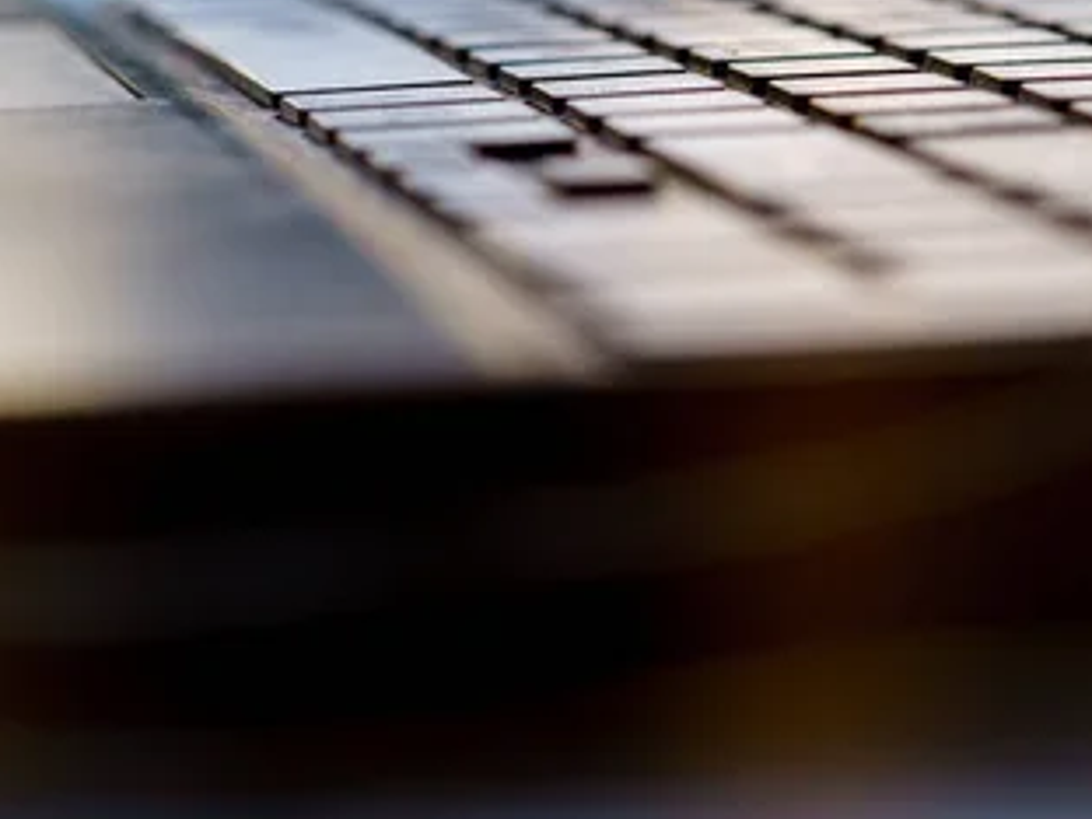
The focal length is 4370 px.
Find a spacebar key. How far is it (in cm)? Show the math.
Position in the image: (313, 57)
Opposite edges: (169, 29), (467, 78)
Apparent span = √((467 − 169)² + (78 − 29)²) = 302 px
True span ≈ 3.0 cm
Depth = focal length × true span ÷ apparent span = 4370 × 3.0 ÷ 302 = 43.4 cm
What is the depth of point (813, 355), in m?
0.299
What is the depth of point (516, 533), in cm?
29.3
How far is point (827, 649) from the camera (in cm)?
30.2
